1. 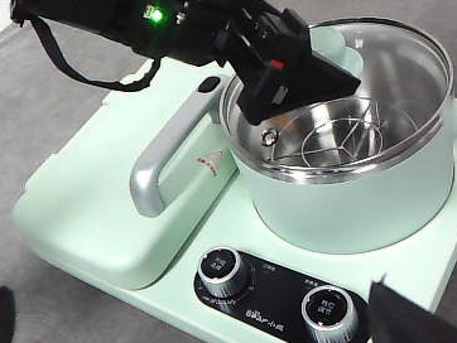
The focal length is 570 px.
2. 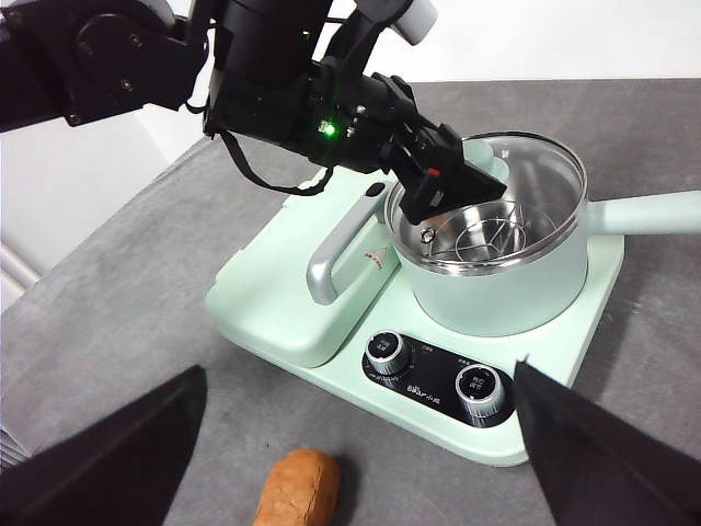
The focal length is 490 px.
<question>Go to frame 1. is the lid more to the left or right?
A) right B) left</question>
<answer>A</answer>
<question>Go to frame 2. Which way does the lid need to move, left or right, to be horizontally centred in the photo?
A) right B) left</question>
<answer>B</answer>
